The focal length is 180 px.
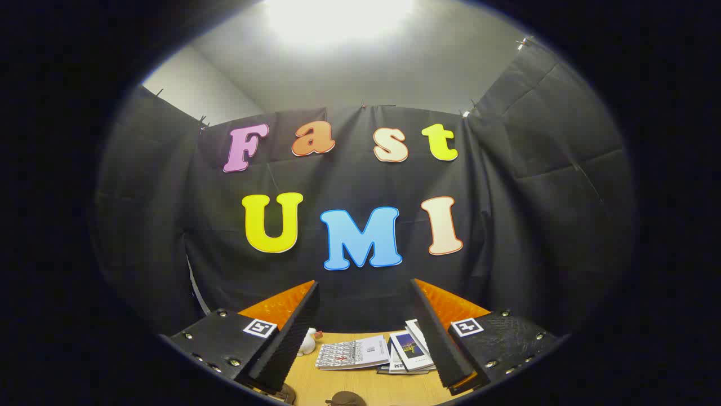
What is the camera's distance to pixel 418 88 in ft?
5.16

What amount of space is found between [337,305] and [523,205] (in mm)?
934

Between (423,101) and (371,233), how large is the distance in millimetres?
1990

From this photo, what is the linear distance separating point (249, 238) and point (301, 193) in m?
0.36

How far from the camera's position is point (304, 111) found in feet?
2.90

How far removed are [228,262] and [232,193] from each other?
41.0 cm

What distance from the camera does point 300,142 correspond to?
33.06 inches

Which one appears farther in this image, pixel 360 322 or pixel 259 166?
pixel 259 166

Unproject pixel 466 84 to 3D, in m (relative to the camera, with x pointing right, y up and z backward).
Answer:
(1.150, 1.644, -1.383)

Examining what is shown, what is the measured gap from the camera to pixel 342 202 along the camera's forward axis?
2.592 ft

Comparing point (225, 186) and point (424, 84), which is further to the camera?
point (424, 84)

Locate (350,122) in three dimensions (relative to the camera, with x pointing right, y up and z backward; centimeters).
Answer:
(-8.1, 53.0, -87.2)

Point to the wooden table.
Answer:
[360,383]

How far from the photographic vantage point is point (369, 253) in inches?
29.81

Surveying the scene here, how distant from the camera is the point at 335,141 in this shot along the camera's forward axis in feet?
2.78

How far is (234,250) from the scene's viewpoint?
72.4cm

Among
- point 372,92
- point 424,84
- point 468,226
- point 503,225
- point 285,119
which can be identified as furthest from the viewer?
point 372,92

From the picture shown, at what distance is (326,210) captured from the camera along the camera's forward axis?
78.1 centimetres
